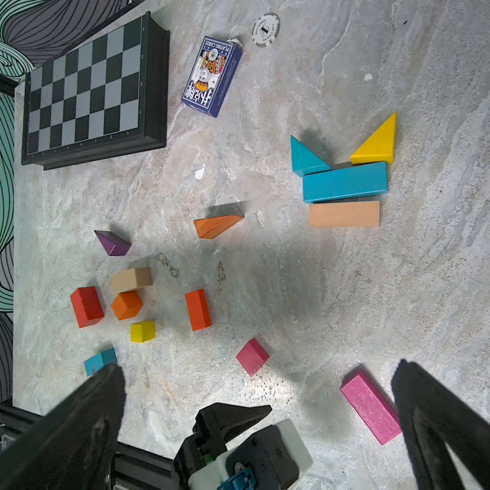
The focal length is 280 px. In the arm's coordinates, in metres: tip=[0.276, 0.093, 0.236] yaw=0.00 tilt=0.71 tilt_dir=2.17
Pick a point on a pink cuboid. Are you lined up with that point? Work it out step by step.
Pink cuboid: at (361, 393)
Where the gripper would land, going straight down: (350, 314)
Gap right in the picture ≈ 0.010 m
Gap up in the picture ≈ -0.073 m
Picture right, in the arm's axes = (cos(yaw), sin(yaw)) = (cos(0.00), sin(0.00)) = (1.000, 0.000)
Picture up, in the arm's axes = (-sin(yaw), cos(yaw)) = (0.000, 1.000)
Move = gap right * picture right + gap up * picture up = 0.010 * (1.000, 0.000) + (-0.073) * (0.000, 1.000) = (0.010, -0.073) m
Goal = tip + move = (0.276, 0.093) + (0.010, -0.073) = (0.286, 0.020) m
Distance to move = sqrt(0.010^2 + (-0.073)^2) = 0.074 m
Lined up (within 0.02 m)? 0.074 >= 0.02, so no
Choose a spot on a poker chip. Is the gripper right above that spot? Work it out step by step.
Poker chip: at (266, 26)
Where the gripper would land, going straight down: (350, 314)
Gap right in the picture ≈ -0.095 m
Gap up in the picture ≈ 0.350 m
Picture right, in the arm's axes = (cos(yaw), sin(yaw)) = (cos(0.00), sin(0.00)) = (1.000, 0.000)
Picture up, in the arm's axes = (-sin(yaw), cos(yaw)) = (0.000, 1.000)
Move = gap right * picture right + gap up * picture up = -0.095 * (1.000, 0.000) + 0.350 * (0.000, 1.000) = (-0.095, 0.350) m
Goal = tip + move = (0.276, 0.093) + (-0.095, 0.350) = (0.181, 0.443) m
Distance to move = sqrt((-0.095)^2 + 0.350^2) = 0.363 m
Lined up (within 0.02 m)? 0.363 >= 0.02, so no
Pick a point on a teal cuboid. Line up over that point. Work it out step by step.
Teal cuboid: at (359, 181)
Where the gripper would land, going straight down: (350, 314)
Gap right in the picture ≈ 0.016 m
Gap up in the picture ≈ 0.133 m
Picture right, in the arm's axes = (cos(yaw), sin(yaw)) = (cos(0.00), sin(0.00)) = (1.000, 0.000)
Picture up, in the arm's axes = (-sin(yaw), cos(yaw)) = (0.000, 1.000)
Move = gap right * picture right + gap up * picture up = 0.016 * (1.000, 0.000) + 0.133 * (0.000, 1.000) = (0.016, 0.133) m
Goal = tip + move = (0.276, 0.093) + (0.016, 0.133) = (0.292, 0.226) m
Distance to move = sqrt(0.016^2 + 0.133^2) = 0.134 m
Lined up to begin with (within 0.02 m)? 0.134 >= 0.02, so no
